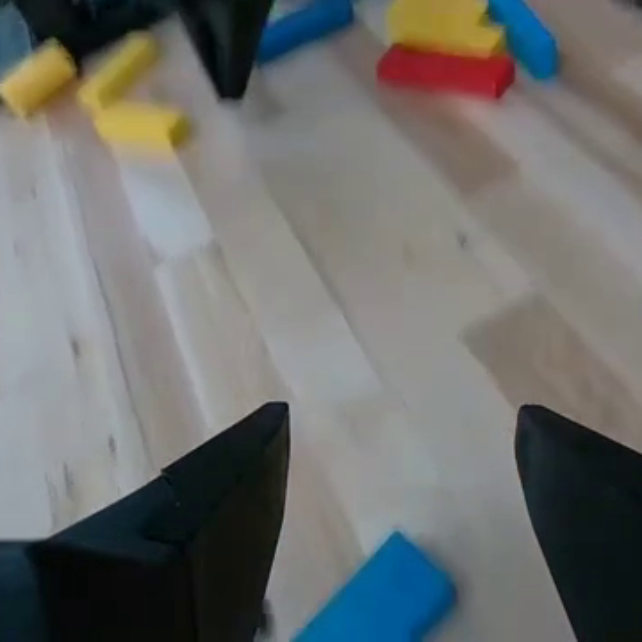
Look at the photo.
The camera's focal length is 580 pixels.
A rope from the camera is just long enough to reach the blue block @ (395,598). Would it reach the red block @ (411,68) too? -> no
To get the red block @ (411,68) sharp after focusing on the blue block @ (395,598), would the focus have to move farther out? -> yes
